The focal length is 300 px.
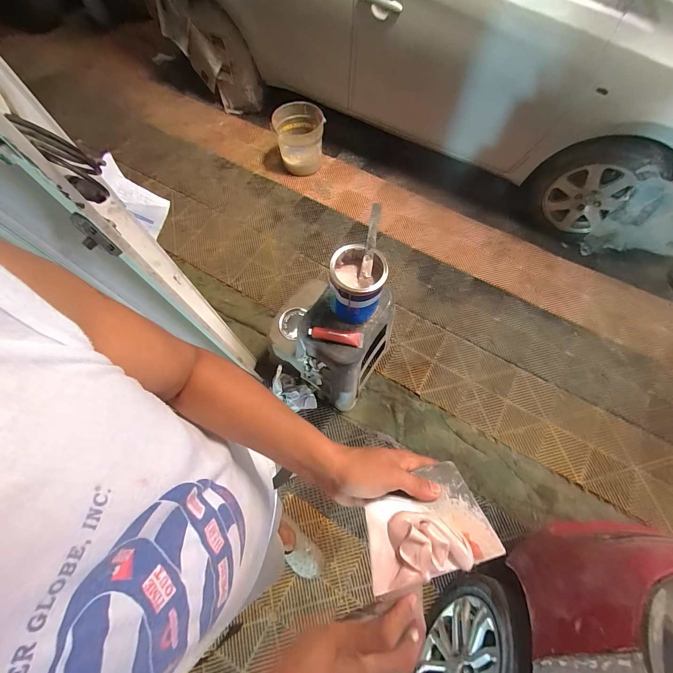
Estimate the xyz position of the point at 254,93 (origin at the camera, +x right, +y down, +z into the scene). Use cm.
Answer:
(-52.1, -154.1, 190.1)

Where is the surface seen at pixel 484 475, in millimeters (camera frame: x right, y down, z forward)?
(659, 621, 1336)

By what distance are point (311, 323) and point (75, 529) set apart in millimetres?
838

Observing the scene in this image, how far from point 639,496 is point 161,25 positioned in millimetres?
3687

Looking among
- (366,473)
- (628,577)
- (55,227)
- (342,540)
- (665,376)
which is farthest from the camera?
(665,376)

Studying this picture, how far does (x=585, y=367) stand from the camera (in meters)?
1.563

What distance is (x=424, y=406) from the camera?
4.775ft

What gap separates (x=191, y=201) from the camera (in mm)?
1882

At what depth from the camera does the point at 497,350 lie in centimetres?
159.5

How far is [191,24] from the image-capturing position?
1792 millimetres

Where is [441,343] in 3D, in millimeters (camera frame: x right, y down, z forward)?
(561, 37, 1606)

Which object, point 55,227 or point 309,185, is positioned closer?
point 55,227

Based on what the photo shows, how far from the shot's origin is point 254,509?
1.322 feet

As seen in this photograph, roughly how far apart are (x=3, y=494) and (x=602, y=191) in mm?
2226

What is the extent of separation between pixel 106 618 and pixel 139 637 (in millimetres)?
43

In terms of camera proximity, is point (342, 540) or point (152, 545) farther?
point (342, 540)

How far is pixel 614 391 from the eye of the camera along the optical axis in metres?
1.503

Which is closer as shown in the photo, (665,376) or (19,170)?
(19,170)

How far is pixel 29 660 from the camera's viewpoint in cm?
16.3

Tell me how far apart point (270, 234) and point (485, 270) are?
1309mm

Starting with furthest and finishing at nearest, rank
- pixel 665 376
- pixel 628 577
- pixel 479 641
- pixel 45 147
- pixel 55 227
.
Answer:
pixel 665 376, pixel 479 641, pixel 628 577, pixel 55 227, pixel 45 147

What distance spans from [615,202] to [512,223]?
479 mm

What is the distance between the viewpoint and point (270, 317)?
5.260ft
